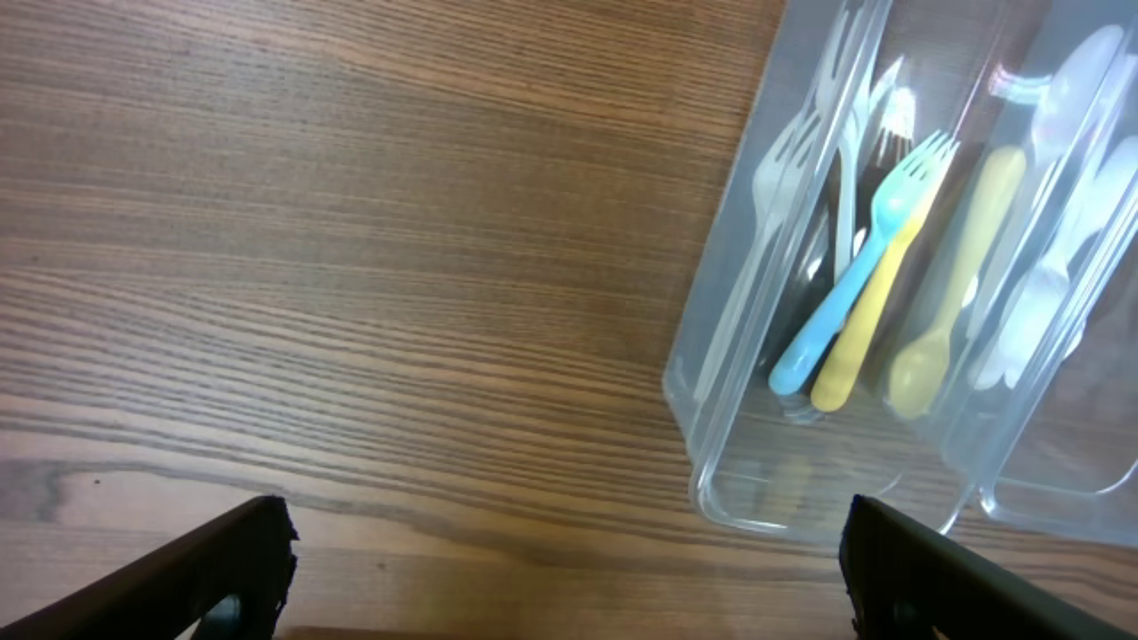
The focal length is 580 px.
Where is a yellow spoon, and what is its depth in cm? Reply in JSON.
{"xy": [918, 370], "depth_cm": 34.9}
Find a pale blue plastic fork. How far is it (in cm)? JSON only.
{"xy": [911, 178], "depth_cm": 31.1}
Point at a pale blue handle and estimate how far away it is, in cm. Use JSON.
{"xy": [801, 358], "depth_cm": 33.4}
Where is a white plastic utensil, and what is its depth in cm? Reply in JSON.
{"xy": [1060, 109], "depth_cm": 30.7}
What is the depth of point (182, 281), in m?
0.29
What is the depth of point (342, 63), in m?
0.27
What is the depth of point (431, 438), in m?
0.33
